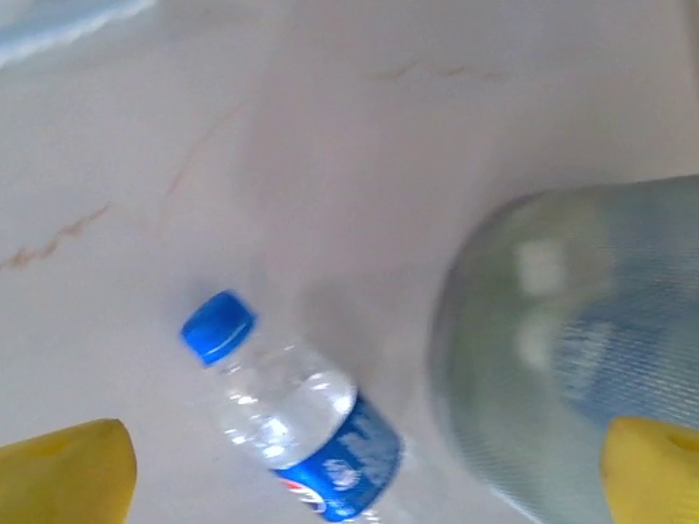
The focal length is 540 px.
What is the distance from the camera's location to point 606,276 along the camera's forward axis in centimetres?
24.6

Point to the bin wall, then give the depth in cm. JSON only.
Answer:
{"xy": [604, 330], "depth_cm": 22.8}

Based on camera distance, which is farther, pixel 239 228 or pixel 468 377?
pixel 468 377

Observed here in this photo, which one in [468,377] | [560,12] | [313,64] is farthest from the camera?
[560,12]

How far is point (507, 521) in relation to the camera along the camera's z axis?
370 millimetres

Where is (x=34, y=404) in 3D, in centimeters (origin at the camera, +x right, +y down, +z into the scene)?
(-13.3, 6.0, 22.9)

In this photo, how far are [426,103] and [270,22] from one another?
0.10 metres

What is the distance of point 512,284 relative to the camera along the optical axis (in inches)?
11.64

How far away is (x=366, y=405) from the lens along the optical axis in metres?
0.25

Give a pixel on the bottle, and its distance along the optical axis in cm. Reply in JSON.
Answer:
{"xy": [301, 431], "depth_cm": 23.2}

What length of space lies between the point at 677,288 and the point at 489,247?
133 millimetres

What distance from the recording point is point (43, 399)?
0.755ft

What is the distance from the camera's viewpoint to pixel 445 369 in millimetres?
327

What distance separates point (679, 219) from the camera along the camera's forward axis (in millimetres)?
231

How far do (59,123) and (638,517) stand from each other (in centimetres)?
24.0

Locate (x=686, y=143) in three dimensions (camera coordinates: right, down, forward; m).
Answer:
(0.285, -0.100, 0.443)

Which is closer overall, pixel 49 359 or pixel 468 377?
pixel 49 359

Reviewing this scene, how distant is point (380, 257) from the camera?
305 mm

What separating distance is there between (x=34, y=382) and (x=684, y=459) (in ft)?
0.78
